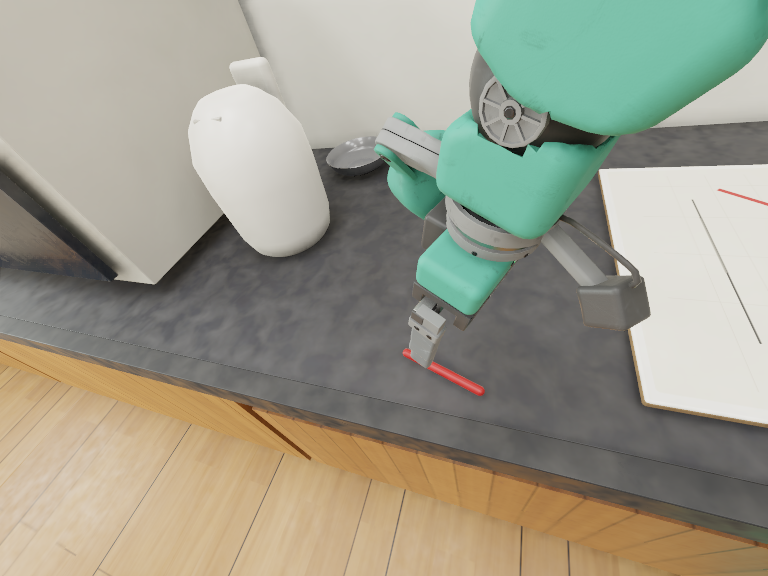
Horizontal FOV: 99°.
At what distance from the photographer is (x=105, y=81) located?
0.572 metres

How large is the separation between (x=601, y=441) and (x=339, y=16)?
1.002 meters

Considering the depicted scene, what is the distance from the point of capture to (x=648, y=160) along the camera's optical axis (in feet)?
2.296

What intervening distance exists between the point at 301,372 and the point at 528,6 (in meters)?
0.503

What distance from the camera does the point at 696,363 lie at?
397mm

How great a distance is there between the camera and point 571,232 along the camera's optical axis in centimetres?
60.4

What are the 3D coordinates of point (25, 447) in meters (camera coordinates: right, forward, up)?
(-1.780, 1.625, -0.792)

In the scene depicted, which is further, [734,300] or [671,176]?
[671,176]

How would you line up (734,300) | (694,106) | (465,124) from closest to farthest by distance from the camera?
(465,124), (734,300), (694,106)

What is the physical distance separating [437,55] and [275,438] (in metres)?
1.223

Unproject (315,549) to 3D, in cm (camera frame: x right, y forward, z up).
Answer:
(-23.3, 111.2, -88.9)

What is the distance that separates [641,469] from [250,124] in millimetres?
701

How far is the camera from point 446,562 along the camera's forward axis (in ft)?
3.358

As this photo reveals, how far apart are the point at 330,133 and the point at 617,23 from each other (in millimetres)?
1060

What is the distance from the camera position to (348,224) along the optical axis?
763 mm

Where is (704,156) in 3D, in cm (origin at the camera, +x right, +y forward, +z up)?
(65.9, 67.2, 27.0)

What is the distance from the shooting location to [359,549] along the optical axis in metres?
1.089

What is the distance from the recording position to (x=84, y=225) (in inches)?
22.95

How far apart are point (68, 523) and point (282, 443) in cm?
104.2

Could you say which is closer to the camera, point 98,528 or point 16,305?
point 16,305

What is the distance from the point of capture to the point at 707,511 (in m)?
0.315

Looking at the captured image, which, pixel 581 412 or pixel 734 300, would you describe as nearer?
pixel 581 412

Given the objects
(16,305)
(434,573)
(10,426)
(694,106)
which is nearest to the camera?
(694,106)
